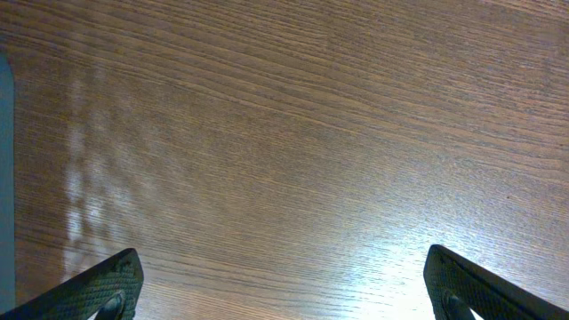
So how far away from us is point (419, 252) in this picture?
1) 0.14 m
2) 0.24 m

2

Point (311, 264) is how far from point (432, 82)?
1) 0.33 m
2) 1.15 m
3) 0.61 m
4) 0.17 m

4

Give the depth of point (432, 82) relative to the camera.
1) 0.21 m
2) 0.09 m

1

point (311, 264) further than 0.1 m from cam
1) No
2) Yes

2

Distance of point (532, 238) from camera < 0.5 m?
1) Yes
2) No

1

